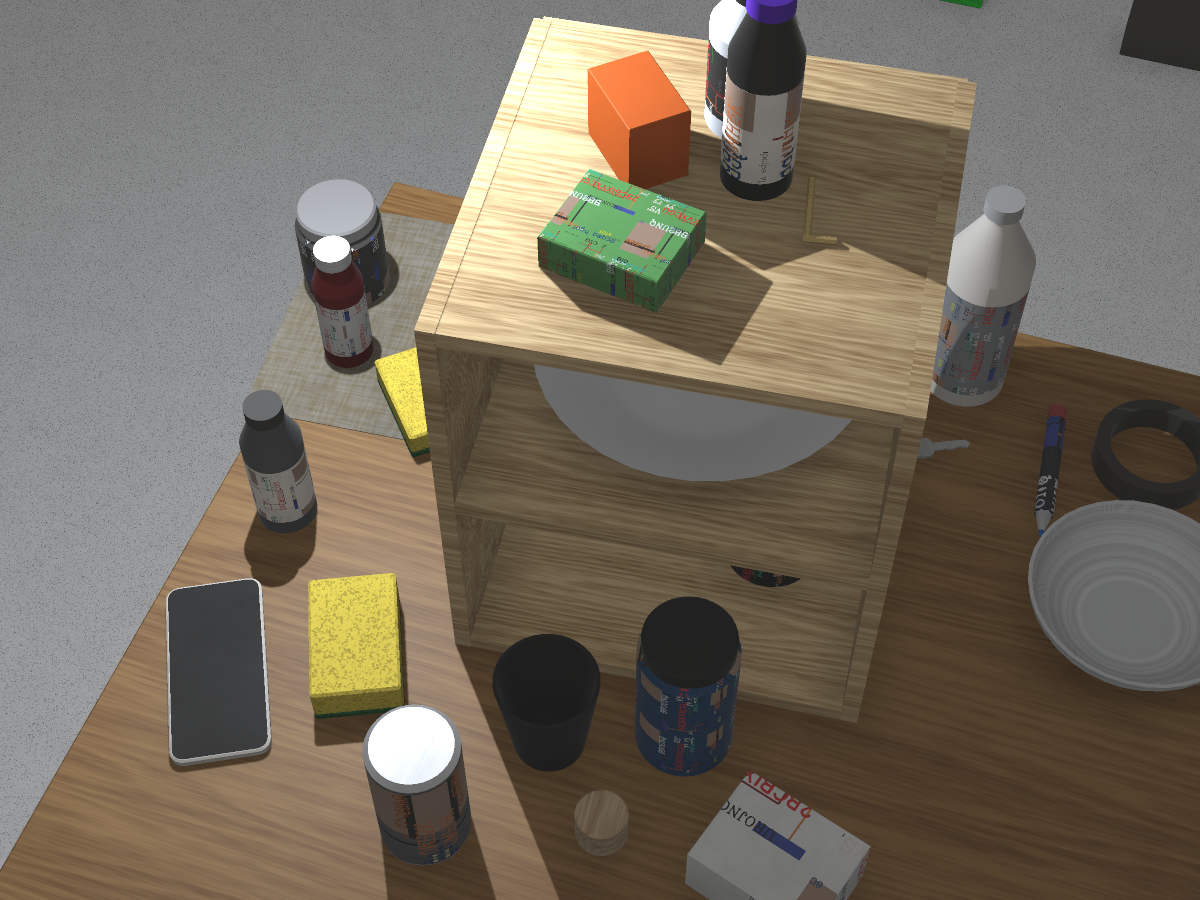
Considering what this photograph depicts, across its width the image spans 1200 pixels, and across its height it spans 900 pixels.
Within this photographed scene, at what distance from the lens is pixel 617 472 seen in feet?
4.103

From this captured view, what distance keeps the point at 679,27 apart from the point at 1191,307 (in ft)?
2.956

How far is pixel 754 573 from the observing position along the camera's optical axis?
54.62 inches

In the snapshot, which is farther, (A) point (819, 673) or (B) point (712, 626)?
(A) point (819, 673)

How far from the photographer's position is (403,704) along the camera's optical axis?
1.352 m

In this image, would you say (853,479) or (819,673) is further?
(819,673)

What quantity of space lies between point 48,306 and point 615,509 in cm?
147.2

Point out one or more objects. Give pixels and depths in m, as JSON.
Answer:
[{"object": "bottle", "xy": [762, 101], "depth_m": 1.093}, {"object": "box", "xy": [773, 850], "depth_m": 1.231}]

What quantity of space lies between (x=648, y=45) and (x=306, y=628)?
0.517 m

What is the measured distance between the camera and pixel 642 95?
1138 millimetres

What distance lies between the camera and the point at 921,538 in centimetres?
144.8

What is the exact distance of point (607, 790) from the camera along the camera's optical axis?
1.281m

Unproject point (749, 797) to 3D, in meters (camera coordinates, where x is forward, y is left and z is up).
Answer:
(1.255, -0.104, -0.243)

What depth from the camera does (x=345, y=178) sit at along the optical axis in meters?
2.613

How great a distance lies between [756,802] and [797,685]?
4.97 inches

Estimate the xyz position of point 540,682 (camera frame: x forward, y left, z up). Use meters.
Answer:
(1.328, 0.044, -0.172)

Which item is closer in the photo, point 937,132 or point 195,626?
point 937,132

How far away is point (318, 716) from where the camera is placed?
1.347m
